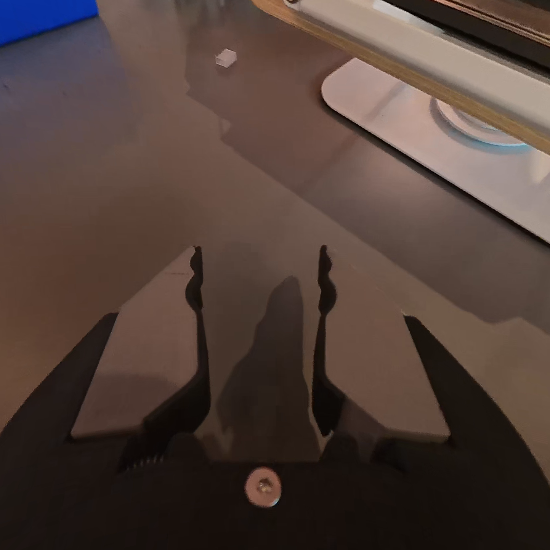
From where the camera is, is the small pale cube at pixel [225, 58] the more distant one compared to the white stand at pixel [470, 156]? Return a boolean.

true

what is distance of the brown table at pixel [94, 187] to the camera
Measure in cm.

20.7

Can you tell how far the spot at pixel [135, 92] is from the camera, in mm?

251

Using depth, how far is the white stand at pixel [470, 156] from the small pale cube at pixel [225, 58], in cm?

21.2

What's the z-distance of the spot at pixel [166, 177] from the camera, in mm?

213

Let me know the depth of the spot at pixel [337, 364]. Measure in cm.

7.7

